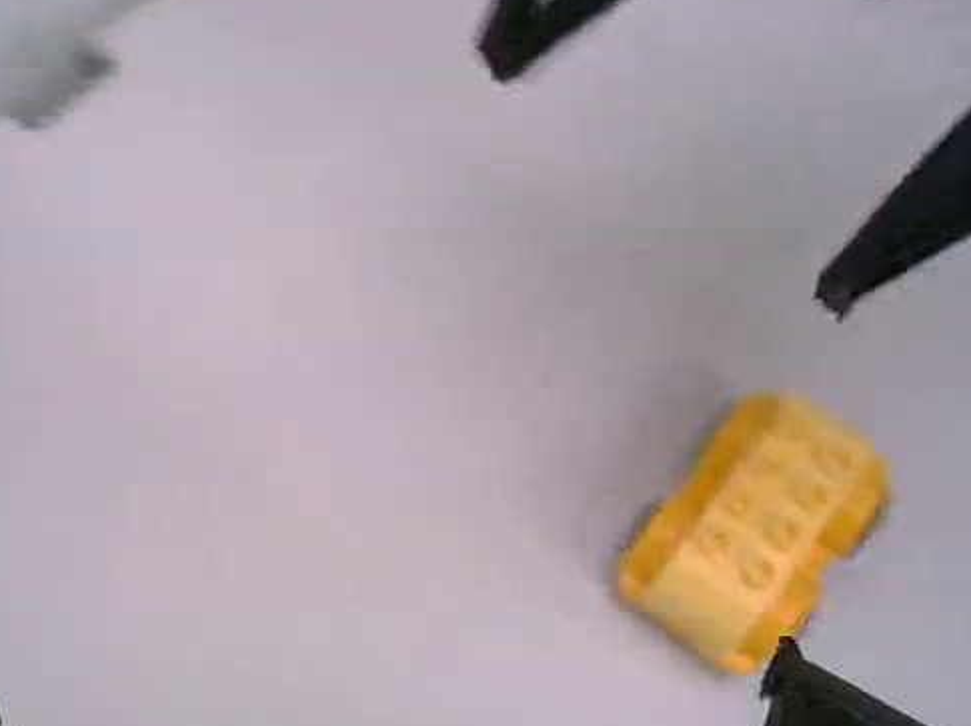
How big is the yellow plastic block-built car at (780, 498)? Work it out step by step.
True span ≈ 8.9 cm
Opposite edges: (676, 637), (839, 422)
Span in pixels = sqrt((839 - 676)^2 + (637 - 422)^2) = 270 px
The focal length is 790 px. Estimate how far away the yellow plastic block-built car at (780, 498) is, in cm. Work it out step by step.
Depth = focal length * true span / span in pixels = 790 * 8.9 / 270 = 26.0 cm
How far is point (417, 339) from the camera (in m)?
0.331
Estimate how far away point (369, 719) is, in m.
0.269
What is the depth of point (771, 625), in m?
0.240
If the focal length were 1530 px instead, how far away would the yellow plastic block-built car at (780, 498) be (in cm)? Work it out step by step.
Depth = focal length * true span / span in pixels = 1530 * 8.9 / 270 = 50.4 cm
